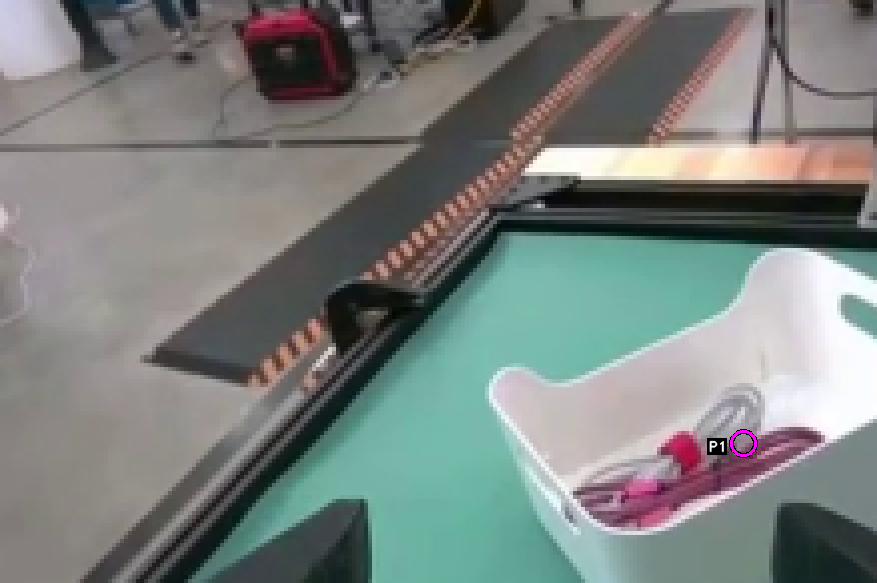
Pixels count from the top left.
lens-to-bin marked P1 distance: 453 millimetres.
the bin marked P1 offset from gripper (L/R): Right: 118 millimetres.
